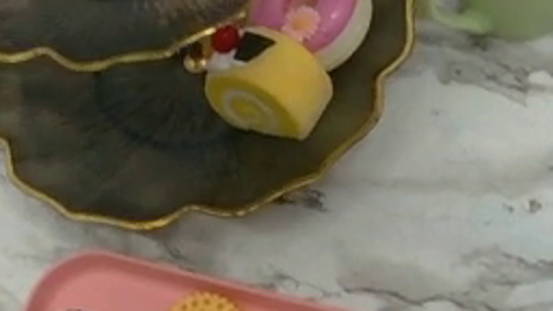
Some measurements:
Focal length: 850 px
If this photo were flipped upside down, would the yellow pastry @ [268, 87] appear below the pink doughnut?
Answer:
No
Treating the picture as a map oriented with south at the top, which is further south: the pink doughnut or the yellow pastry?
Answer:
The pink doughnut
